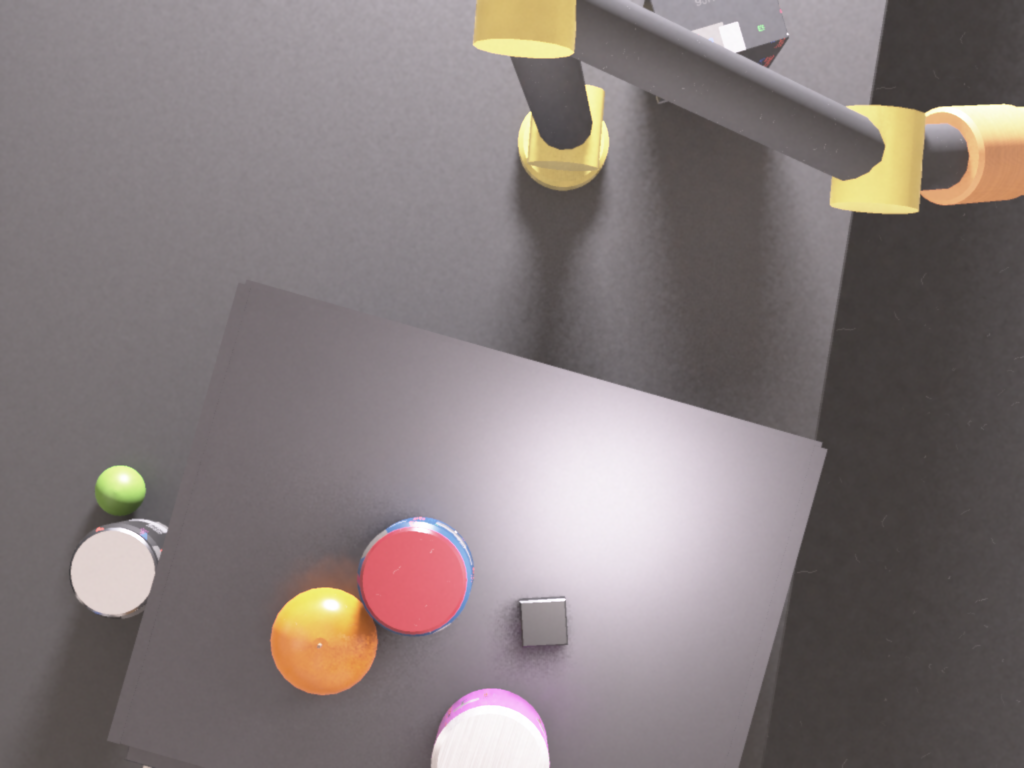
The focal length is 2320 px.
What is the true 3D distance from the jar located at x=117, y=567 to the point at x=805, y=450? Round it. about 0.6 meters
Between the ball located at x=120, y=490 and the block located at x=543, y=621, what's closest to the camera? the block
Could you check which is nearer to the camera, the point at x=805, y=450 or the jar located at x=117, y=567? the point at x=805, y=450
What distance is the point at x=133, y=478 from the camera at? Round it. about 2.0 meters
